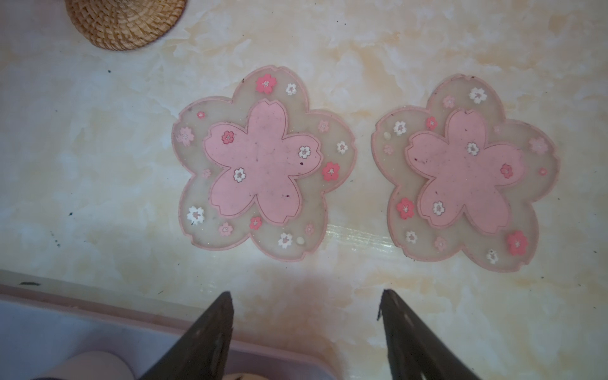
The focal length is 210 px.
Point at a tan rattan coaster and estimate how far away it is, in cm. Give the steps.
Location: (119, 24)
Endpoints: (74, 25), (173, 25)
Size in pixels = 173 - 74 = 99 px
Actual size: about 8.8 cm
Distance = focal length * actual size / size in pixels = 210 * 8.8 / 99 = 18.7 cm
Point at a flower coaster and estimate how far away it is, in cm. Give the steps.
Location: (469, 164)
Endpoints: (450, 256), (476, 77)
Size in pixels = sqrt((476 - 450)^2 + (256 - 77)^2) = 181 px
Actual size: about 14.8 cm
Distance = focal length * actual size / size in pixels = 210 * 14.8 / 181 = 17.2 cm
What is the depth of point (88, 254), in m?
0.168
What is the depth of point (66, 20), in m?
0.195
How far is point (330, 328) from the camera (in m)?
0.163
